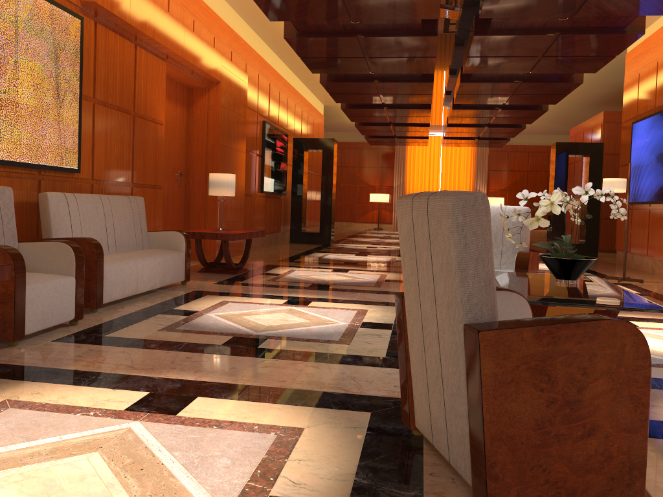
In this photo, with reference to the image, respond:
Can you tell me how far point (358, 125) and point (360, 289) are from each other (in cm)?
1101

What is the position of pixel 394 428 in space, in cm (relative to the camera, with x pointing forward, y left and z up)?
(236, -26, -83)

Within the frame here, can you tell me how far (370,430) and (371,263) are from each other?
7006 millimetres

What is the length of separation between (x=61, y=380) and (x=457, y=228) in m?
2.17

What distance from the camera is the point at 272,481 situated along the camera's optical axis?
1869 millimetres

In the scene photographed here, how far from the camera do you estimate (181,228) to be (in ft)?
28.7

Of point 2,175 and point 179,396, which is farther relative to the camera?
point 2,175

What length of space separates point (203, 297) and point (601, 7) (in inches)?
214

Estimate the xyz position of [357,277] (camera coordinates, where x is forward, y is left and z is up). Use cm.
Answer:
(736, -33, -67)

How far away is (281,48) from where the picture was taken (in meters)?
12.1

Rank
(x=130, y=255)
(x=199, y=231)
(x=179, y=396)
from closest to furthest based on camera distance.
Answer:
(x=179, y=396) → (x=130, y=255) → (x=199, y=231)

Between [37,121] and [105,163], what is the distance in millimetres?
1167

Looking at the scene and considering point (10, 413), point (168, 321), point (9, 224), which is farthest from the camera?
point (168, 321)

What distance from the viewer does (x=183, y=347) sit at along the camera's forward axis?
3.55m

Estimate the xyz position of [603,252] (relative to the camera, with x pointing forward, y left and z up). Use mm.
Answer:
(14555, -6907, -673)

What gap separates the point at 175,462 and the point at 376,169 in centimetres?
2316

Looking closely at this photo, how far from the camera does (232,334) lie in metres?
3.95

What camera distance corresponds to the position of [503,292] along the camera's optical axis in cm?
229

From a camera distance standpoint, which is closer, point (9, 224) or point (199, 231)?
point (9, 224)

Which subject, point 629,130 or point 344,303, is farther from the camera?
point 629,130

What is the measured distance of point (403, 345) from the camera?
88.2 inches

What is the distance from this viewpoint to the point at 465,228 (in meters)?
1.67

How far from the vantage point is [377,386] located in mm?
2910
